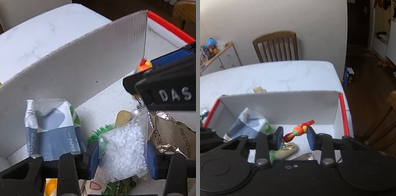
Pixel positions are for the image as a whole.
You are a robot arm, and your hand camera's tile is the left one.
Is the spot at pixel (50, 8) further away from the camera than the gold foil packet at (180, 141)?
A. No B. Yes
B
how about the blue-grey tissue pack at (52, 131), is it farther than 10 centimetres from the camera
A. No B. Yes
B
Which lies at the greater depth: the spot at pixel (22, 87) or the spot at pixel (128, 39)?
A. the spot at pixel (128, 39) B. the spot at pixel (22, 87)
A
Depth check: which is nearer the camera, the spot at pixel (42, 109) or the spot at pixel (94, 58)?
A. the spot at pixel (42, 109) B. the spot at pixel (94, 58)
A
